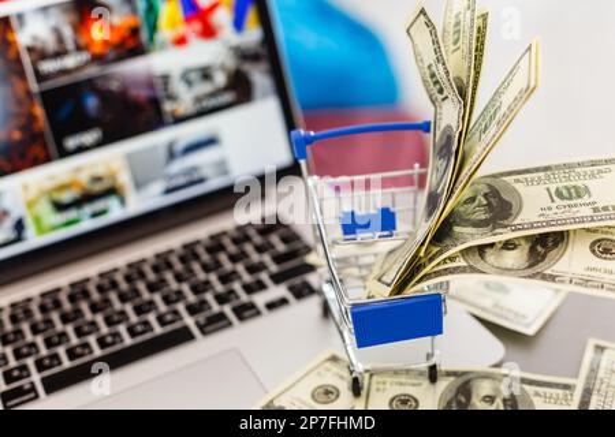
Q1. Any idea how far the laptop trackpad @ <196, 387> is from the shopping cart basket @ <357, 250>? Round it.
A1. About 4 inches

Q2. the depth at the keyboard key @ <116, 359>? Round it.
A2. About 23 inches

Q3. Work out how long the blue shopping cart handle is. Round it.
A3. About 3 inches

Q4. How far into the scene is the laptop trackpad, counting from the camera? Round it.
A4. About 22 inches

